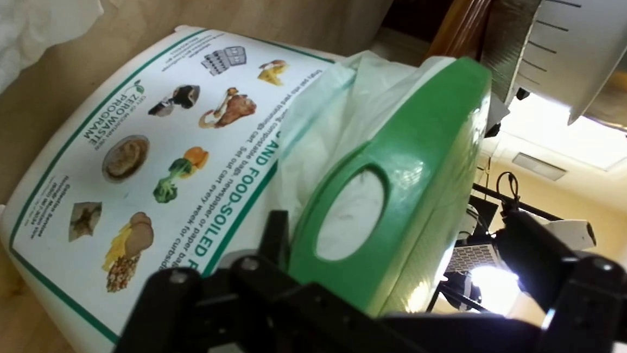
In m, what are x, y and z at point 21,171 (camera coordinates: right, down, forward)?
(-0.173, -0.003, 0.239)

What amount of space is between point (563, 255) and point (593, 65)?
1.553 ft

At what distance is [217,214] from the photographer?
19.9 centimetres

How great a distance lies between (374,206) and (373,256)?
0.021 meters

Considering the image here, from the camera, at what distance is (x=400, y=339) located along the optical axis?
0.077 m

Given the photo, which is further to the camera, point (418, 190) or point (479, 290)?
point (479, 290)

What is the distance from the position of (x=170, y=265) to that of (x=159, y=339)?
116 mm

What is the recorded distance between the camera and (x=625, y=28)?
1.487ft

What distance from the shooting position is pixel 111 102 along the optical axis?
0.245 metres

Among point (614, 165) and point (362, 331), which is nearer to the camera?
point (362, 331)

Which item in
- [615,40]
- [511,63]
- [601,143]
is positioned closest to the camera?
[615,40]

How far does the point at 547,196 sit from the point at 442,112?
145.99 inches

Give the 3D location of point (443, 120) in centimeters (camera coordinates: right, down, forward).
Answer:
(6.2, -2.7, 18.9)

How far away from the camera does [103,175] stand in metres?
0.225

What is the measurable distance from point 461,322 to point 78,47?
0.819ft

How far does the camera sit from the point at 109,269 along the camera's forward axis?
20.5 centimetres

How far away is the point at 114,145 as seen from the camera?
0.231 metres

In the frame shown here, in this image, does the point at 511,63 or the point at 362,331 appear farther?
the point at 511,63

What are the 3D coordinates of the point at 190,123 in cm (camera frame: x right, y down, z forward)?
(-7.0, -3.0, 22.8)

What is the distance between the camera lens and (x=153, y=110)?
23.7 cm

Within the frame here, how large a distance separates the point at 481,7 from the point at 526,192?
336.8 centimetres

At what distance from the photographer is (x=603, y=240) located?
10.318 feet

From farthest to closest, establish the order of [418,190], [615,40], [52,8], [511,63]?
1. [511,63]
2. [615,40]
3. [52,8]
4. [418,190]
